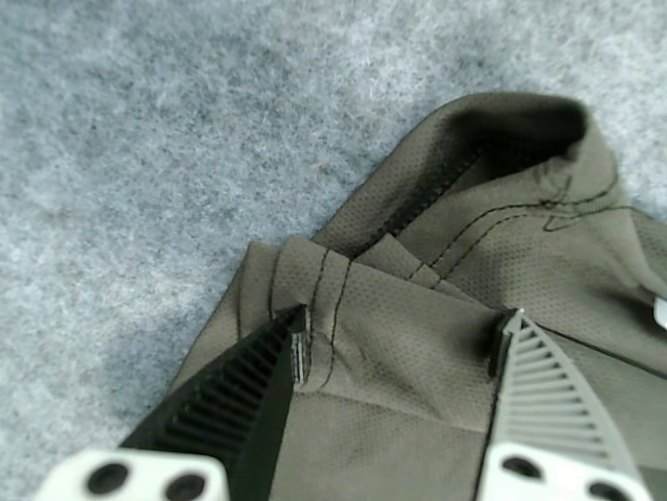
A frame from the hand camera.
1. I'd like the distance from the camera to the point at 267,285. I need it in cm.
Around 13 centimeters.
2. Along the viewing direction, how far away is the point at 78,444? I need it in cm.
Its depth is about 14 centimeters.
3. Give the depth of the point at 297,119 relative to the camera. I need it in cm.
12 centimeters.
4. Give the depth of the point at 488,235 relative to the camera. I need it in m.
0.12 meters from the camera.
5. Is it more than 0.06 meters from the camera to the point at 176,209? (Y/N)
Y.
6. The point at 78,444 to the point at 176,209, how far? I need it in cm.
About 8 centimeters apart.
